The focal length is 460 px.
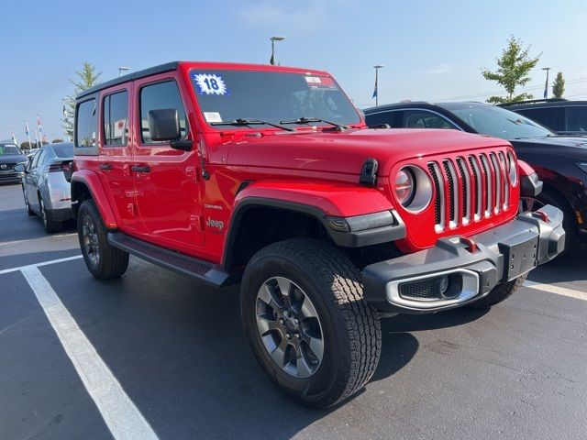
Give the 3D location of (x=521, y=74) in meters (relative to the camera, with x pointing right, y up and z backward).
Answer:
(9.77, 6.23, -19.88)

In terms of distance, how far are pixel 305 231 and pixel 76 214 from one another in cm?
375

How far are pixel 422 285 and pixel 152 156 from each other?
2459 mm

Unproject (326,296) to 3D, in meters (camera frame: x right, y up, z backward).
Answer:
(0.16, -0.38, -2.27)

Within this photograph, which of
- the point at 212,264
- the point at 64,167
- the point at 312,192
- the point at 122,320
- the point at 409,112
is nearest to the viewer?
the point at 312,192

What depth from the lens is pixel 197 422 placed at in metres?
2.54

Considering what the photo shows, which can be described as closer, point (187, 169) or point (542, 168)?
point (187, 169)

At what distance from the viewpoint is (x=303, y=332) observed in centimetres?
256

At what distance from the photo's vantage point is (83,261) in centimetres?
611

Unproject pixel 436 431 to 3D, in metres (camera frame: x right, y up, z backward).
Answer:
(0.73, -1.08, -2.36)

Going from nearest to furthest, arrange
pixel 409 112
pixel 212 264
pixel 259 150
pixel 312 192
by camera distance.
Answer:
pixel 312 192
pixel 259 150
pixel 212 264
pixel 409 112

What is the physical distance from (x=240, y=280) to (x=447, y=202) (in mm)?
1416

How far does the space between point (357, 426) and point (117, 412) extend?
1358 mm

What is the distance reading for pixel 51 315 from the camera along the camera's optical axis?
427cm

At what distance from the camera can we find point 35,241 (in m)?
7.73

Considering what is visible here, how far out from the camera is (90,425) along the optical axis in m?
2.55

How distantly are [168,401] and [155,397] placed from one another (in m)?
0.10

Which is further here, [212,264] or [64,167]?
[64,167]

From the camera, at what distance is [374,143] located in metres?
2.56

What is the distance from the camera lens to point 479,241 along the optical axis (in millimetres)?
2539

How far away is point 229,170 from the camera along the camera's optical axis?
2.99 meters

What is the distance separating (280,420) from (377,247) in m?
1.09

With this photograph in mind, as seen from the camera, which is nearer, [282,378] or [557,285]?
[282,378]
